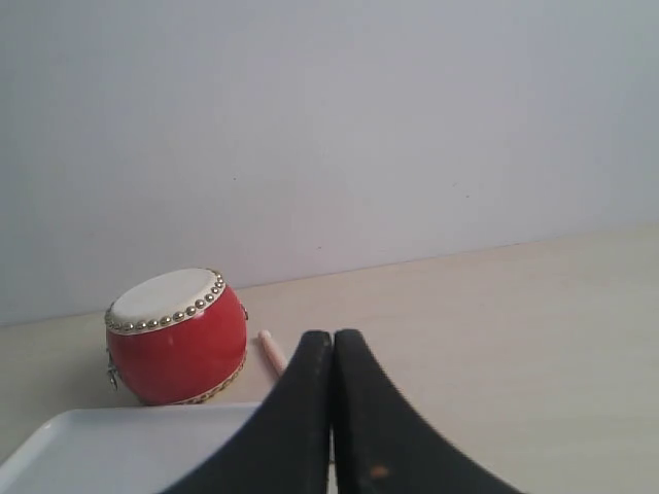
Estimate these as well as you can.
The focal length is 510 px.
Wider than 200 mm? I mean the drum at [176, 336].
No.
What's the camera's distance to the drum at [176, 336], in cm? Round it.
About 49 cm.
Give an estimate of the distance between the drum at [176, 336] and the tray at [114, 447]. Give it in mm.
About 114 mm.
